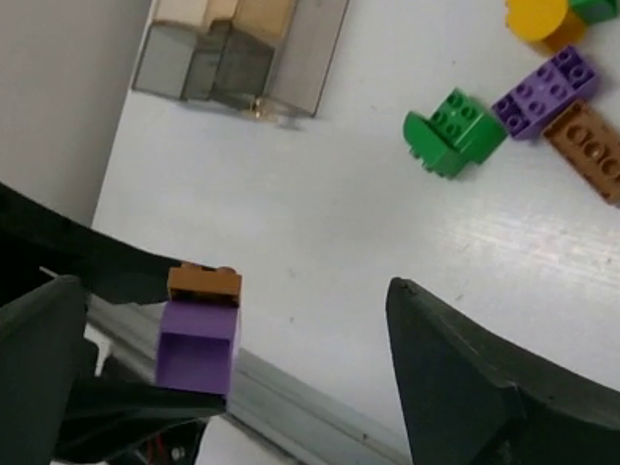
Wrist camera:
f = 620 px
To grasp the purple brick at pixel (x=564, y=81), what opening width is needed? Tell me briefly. About 0.032 m, judging by the image.
